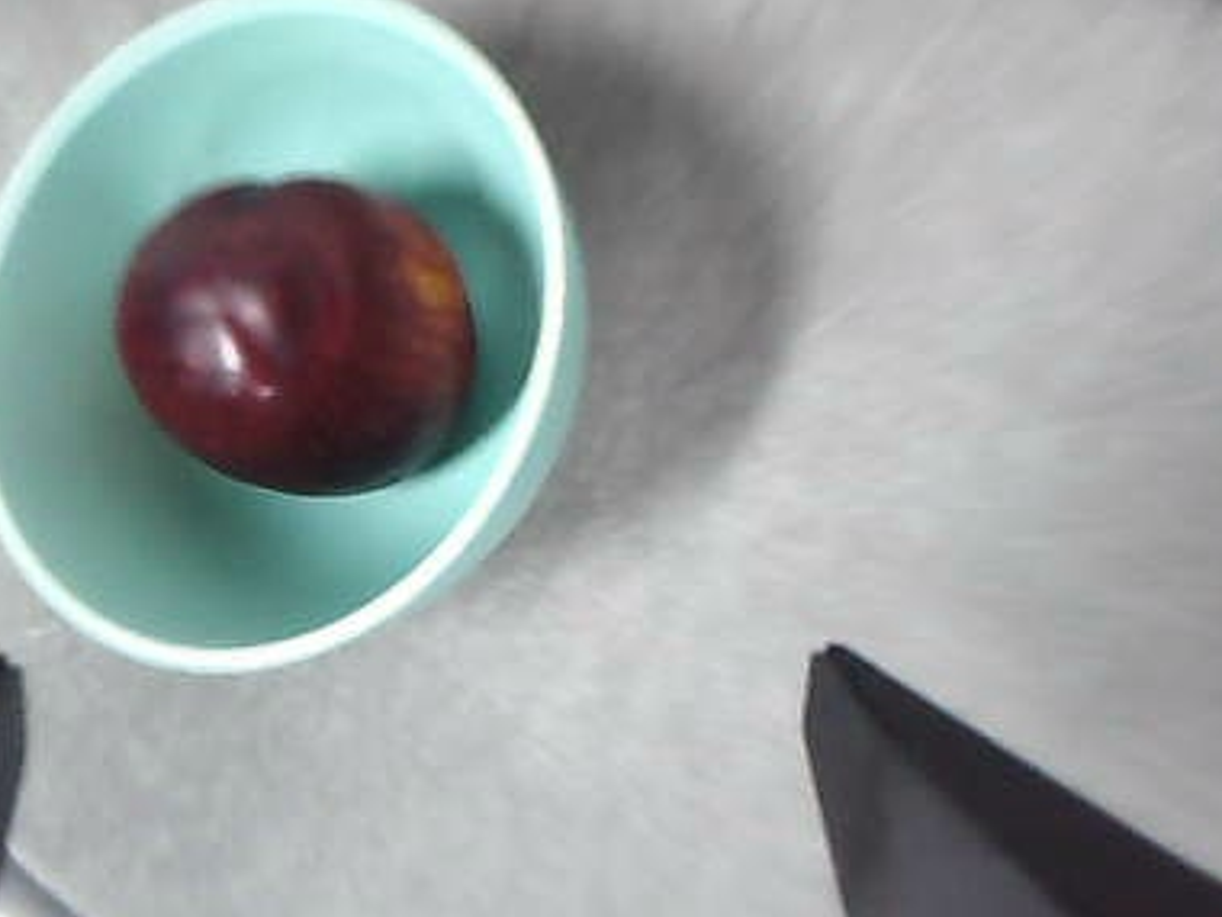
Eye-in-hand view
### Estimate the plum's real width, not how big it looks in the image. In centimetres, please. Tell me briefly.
6.4 centimetres, roughly.

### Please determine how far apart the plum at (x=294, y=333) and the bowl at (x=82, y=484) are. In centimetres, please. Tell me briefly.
Best guess: 6.2 centimetres.

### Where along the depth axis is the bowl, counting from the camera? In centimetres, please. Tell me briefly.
Its depth is about 27.6 centimetres.

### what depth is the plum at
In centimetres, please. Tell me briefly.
I'd say 24.2 centimetres.

